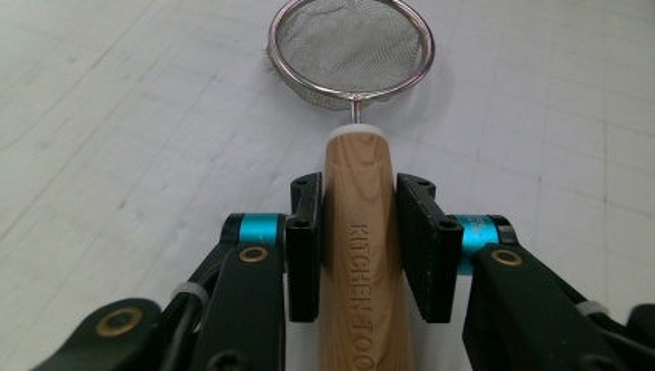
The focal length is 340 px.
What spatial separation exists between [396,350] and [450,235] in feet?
0.09

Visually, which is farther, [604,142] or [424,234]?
[604,142]

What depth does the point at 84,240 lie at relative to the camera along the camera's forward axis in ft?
0.39

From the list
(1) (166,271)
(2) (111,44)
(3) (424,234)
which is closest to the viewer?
(3) (424,234)

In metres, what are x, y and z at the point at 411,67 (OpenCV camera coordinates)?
(0.035, -0.050, 0.141)

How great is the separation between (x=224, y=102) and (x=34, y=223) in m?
0.08

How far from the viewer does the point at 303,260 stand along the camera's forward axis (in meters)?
0.07

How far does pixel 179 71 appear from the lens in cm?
15.5

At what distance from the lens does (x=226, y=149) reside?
0.445ft

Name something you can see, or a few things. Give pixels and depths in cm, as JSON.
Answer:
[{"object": "wooden handle", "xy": [362, 232], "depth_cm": 8.2}]

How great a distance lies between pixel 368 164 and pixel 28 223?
12.4 centimetres

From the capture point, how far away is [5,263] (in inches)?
4.46

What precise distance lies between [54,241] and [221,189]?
0.195 feet

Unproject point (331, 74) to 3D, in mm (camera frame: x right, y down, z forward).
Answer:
(2, -46, 141)

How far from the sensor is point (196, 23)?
0.17 m

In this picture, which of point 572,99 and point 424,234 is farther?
point 572,99

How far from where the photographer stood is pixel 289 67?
13.0 centimetres

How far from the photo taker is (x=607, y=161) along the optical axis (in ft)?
0.44
